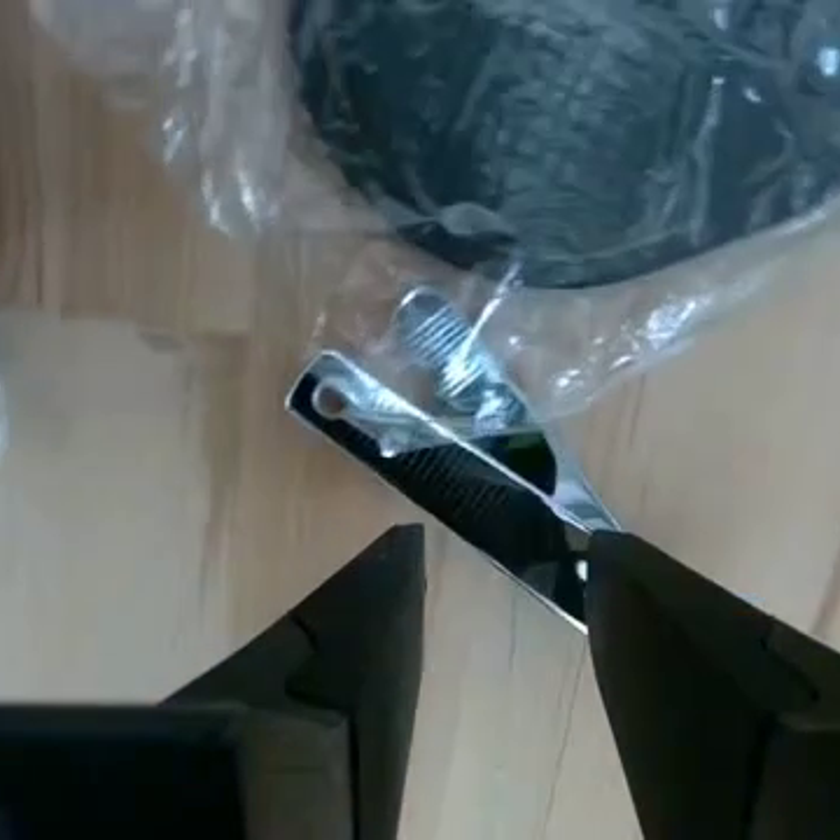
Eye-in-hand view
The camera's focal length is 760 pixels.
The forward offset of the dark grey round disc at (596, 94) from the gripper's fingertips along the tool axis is 1.8 cm.
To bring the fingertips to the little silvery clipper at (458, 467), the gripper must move 0.7 cm left, 0.5 cm up and 1.8 cm forward.
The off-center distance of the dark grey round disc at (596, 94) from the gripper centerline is 1.1 cm right.
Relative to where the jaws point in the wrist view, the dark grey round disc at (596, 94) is 6.2 cm up.
